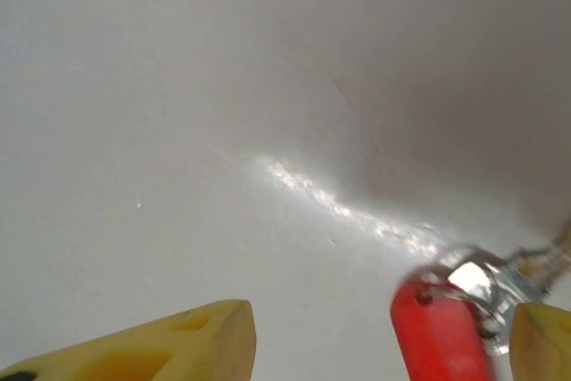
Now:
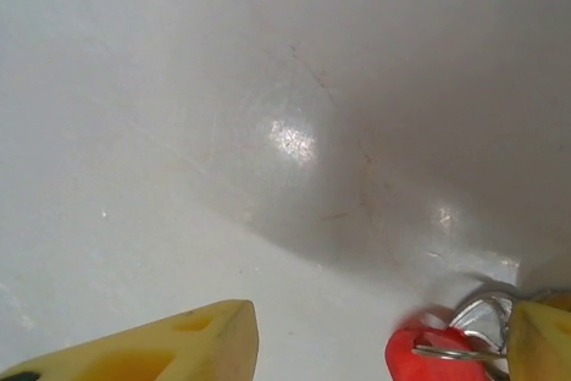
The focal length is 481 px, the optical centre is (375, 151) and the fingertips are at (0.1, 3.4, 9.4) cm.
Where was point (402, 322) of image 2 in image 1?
[405, 281]
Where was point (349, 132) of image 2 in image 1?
[359, 126]
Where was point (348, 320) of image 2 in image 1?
[357, 287]
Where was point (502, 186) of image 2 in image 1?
[484, 168]
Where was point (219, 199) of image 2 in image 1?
[246, 187]
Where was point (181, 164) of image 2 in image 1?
[214, 158]
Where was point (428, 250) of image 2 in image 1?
[426, 224]
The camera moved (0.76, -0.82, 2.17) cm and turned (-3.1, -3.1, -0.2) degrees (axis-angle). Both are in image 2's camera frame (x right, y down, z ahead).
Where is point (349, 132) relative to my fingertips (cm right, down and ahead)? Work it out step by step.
Match in image 1: (359, 126)
Lens distortion: small
Corrected for the turn = (359, 126) rotated by (3.1, 3.1, 0.2) degrees = (385, 100)
Disparity in x = 385 - 349 = 36 px
Pixels from centre = 385 - 375 = 10 px
Depth = (focal length × move right - pixels from centre × move ahead) / disparity = (481 × 0.76 - 10 × 2.17) / 36 = (365.56 - 21.7) / 36 = 343.86 / 36 = 9.6 cm
Right of the camera = (x - centre x) × depth / focal length = (349 - 375) × 9.6 / 481 = -0.5 cm
Down from the camera = (y - centre y) × depth / focal length = (132 - 151) × 9.6 / 481 = -0.4 cm
Offset = (right, down, depth) - fingertips = (-0.5, -0.4, 9.6) - (0.1, 3.4, 9.4) = (-0.6, -3.8, 0.2) cm
Between the fingers? no
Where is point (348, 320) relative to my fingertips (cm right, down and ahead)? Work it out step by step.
Match in image 1: (357, 287)
Lens distortion: small
Corrected for the turn = (357, 287) rotated by (3.1, 3.1, 0.2) degrees = (383, 259)
Disparity in y = 259 - 320 = -61 px
Pixels from centre = 259 - 151 = 108 px
Depth = (focal length × move down - pixels from centre × move ahead) / disparity = (481 × (-0.82) - 108 × 2.17) / (-61) = (-394.42 - 234.36) / (-61) = -628.78 / (-61) = 10.3 cm
Right of the camera = (x - centre x) × depth / focal length = (348 - 375) × 10.3 / 481 = -0.6 cm
Down from the camera = (y - centre y) × depth / focal length = (320 - 151) × 10.3 / 481 = 3.6 cm
Offset = (right, down, depth) - fingertips = (-0.6, 3.6, 10.3) - (0.1, 3.4, 9.4) = (-0.7, 0.2, 0.9) cm
Between the fingers? maybe
